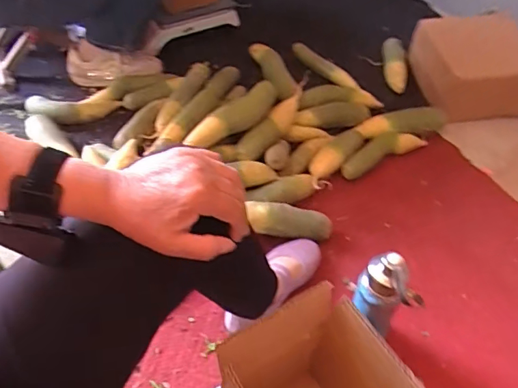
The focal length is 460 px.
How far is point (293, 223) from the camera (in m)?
0.875
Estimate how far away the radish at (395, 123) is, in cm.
113.3
